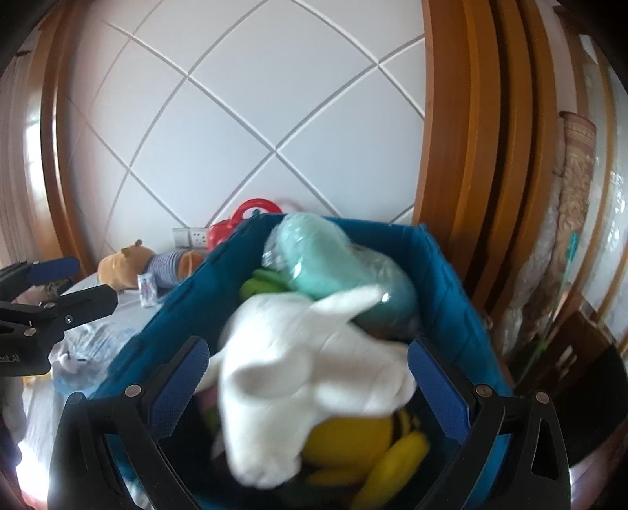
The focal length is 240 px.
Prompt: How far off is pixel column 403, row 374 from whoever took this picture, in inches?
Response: 6.3

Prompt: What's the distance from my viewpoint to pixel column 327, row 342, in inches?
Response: 7.7

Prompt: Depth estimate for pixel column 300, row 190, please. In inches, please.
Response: 28.6

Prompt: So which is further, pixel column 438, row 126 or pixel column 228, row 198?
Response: pixel column 228, row 198

